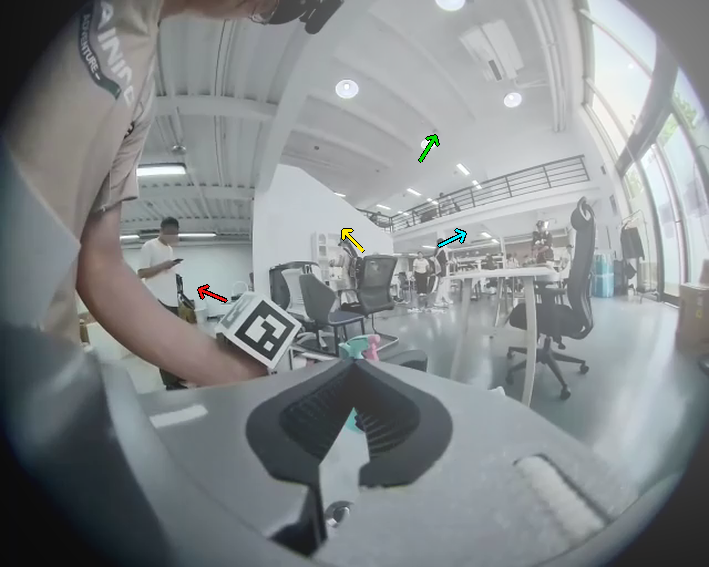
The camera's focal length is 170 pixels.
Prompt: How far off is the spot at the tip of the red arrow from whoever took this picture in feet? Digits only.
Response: 13

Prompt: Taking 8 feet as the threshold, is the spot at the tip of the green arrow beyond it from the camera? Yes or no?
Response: yes

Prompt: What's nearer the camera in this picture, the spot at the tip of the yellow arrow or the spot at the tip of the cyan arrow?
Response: spot at the tip of the yellow arrow

